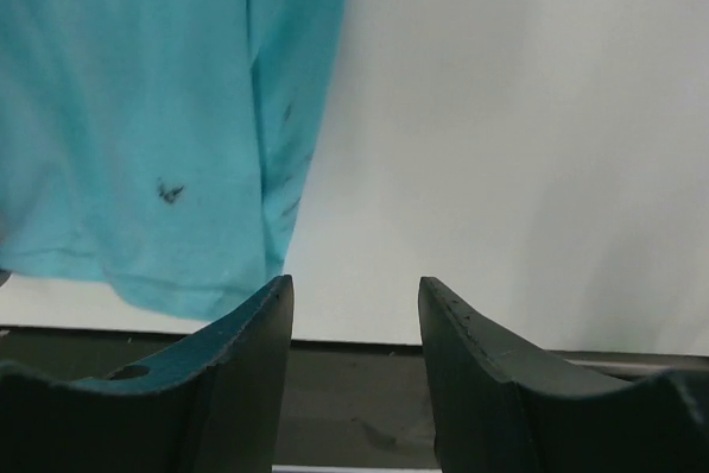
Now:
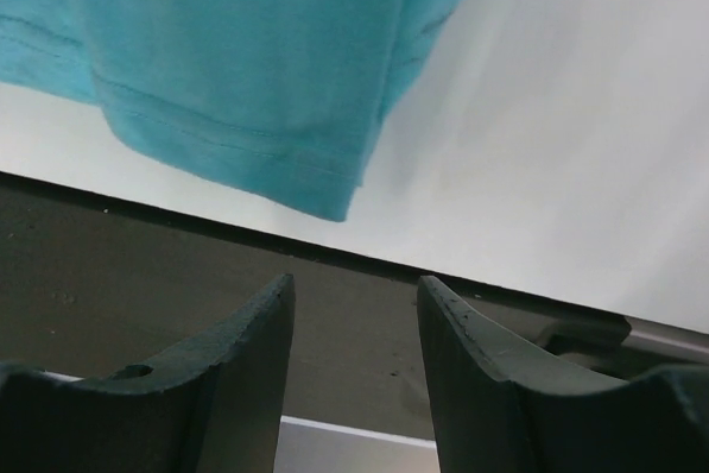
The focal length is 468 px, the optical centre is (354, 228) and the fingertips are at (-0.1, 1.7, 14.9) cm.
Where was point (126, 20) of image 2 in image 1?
[114, 244]
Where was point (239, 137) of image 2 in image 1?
[193, 292]
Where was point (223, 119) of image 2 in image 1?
[183, 284]
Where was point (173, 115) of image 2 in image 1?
[155, 286]
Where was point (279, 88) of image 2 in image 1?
[208, 263]
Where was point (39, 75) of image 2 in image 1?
[72, 273]
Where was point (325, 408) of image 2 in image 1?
[308, 453]
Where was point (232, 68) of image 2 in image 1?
[178, 258]
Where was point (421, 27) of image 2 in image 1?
[280, 213]
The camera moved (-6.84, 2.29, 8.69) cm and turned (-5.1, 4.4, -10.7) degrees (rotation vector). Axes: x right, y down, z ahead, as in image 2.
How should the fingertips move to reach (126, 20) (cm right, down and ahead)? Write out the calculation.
Same point in image 1: (114, 244)
Lens distortion: small
Without the rotation = (114, 244) rotated by (5.1, -4.4, 10.7) degrees = (71, 152)
Parallax in y = 152 - 20 = 132 px
Pixels from centre = 152 - 228 = -76 px
Depth = (focal length × move down - pixels from centre × move ahead) / parallax = (468 × 2.29 - (-76) × 8.69) / 132 = (1071.72 - (-660.44)) / 132 = 1732.16 / 132 = 13.1 cm
Right of the camera = (x - centre x) × depth / focal length = (126 - 354) × 13.1 / 468 = -6.4 cm
Down from the camera = (y - centre y) × depth / focal length = (20 - 228) × 13.1 / 468 = -5.8 cm
From the fingertips = (right, down, depth) - fingertips = (-6.4, -5.8, 13.1) - (-0.1, 1.7, 14.9) = (-6.3, -7.5, -1.8) cm
Between the fingers? no
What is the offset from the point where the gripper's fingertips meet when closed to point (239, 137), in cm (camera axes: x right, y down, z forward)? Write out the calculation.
Same point in image 1: (193, 292)
Lens distortion: small
Without the rotation = (193, 292) rotated by (5.1, -4.4, 10.7) degrees = (147, 216)
Parallax in x = 147 - 239 = -92 px
Pixels from centre = 147 - 354 = -207 px
Depth = (focal length × move right - pixels from centre × move ahead) / parallax = (468 × (-6.84) - (-207) × 8.69) / (-92) = (-3201.12 - (-1798.83)) / (-92) = -1402.29 / (-92) = 15.2 cm
Right of the camera = (x - centre x) × depth / focal length = (239 - 354) × 15.2 / 468 = -3.7 cm
Down from the camera = (y - centre y) × depth / focal length = (137 - 228) × 15.2 / 468 = -3.0 cm
From the fingertips = (right, down, depth) - fingertips = (-3.7, -3.0, 15.2) - (-0.1, 1.7, 14.9) = (-3.6, -4.7, 0.3) cm
Between the fingers? no
